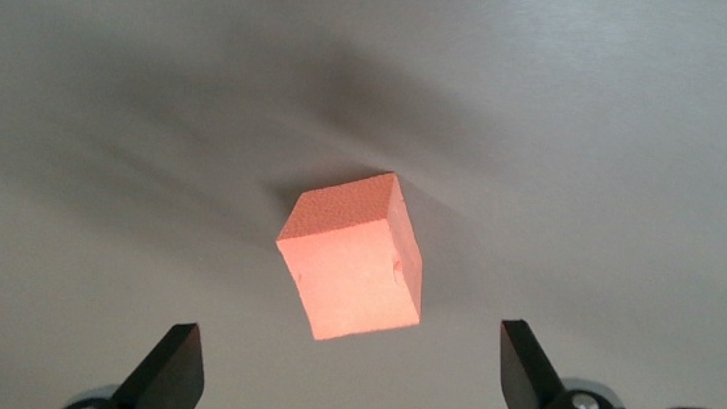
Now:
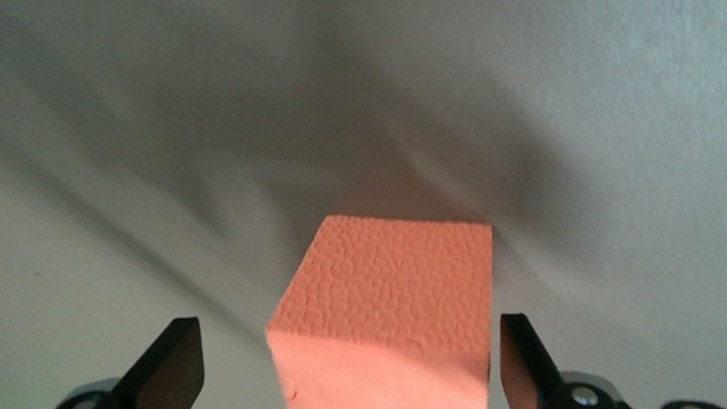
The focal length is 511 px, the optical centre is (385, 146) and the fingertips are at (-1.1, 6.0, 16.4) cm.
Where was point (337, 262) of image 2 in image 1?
[310, 209]
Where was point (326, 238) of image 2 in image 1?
[303, 201]
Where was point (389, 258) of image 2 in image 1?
[338, 200]
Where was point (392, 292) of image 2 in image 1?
[339, 212]
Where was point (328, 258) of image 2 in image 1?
[304, 208]
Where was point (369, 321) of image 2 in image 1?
[328, 224]
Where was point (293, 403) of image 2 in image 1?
[300, 282]
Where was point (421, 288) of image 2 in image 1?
[355, 206]
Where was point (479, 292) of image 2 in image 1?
[385, 199]
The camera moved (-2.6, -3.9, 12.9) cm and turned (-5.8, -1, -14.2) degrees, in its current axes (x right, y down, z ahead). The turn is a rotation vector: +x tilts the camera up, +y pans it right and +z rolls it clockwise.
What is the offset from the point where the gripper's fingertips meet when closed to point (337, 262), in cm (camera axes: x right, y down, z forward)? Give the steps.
In image 1: (310, 209)
Lens distortion: small
With the camera's turn undone = (310, 209) rotated by (5.8, 1, 14.2) degrees = (313, 138)
Shift in y = 138 - 262 = -124 px
Pixels from centre = 138 - 146 = -8 px
Depth = (focal length × move down - pixels from centre × move ahead) / shift = (511 × (-3.9) - (-8) × 12.9) / (-124) = (-1992.9 - (-103.2)) / (-124) = -1889.7 / (-124) = 15.2 cm
Right of the camera = (x - centre x) × depth / focal length = (337 - 385) × 15.2 / 511 = -1.4 cm
Down from the camera = (y - centre y) × depth / focal length = (262 - 146) × 15.2 / 511 = 3.5 cm
From the fingertips = (right, down, depth) - fingertips = (-1.4, 3.5, 15.2) - (-1.1, 6.0, 16.4) = (-0.3, -2.5, -1.2) cm
Between the fingers? no
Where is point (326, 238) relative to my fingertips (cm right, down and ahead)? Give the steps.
In image 1: (303, 201)
Lens distortion: small
With the camera's turn undone = (303, 201) rotated by (5.8, 1, 14.2) degrees = (308, 129)
Shift in y = 129 - 238 = -109 px
Pixels from centre = 129 - 146 = -17 px
Depth = (focal length × move down - pixels from centre × move ahead) / shift = (511 × (-3.9) - (-17) × 12.9) / (-109) = (-1992.9 - (-219.3)) / (-109) = -1773.6 / (-109) = 16.3 cm
Right of the camera = (x - centre x) × depth / focal length = (326 - 385) × 16.3 / 511 = -1.9 cm
Down from the camera = (y - centre y) × depth / focal length = (238 - 146) × 16.3 / 511 = 2.9 cm
From the fingertips = (right, down, depth) - fingertips = (-1.9, 2.9, 16.3) - (-1.1, 6.0, 16.4) = (-0.8, -3.1, -0.1) cm
Between the fingers? no
